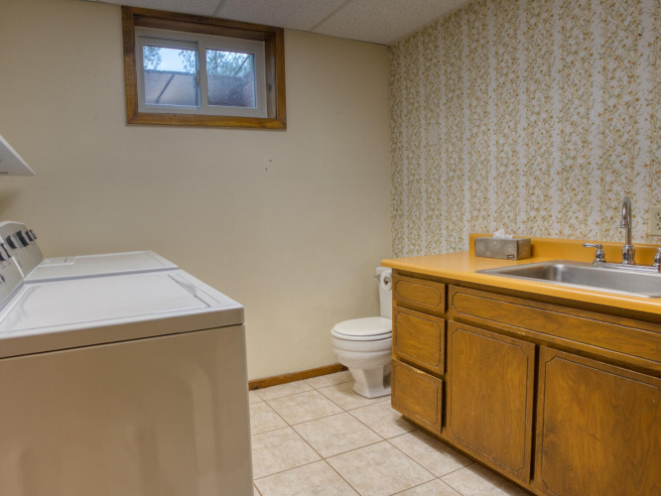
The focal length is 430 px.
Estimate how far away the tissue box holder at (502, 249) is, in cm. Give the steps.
Endpoints: (474, 247), (531, 249)
True size ≈ 27.8 cm
Size in pixels = √((531 − 474)² + (249 − 247)²) = 57 px
Distance from the camera = focal length × true size / size in pixels = 430 × 27.8 / 57 = 209.7 cm
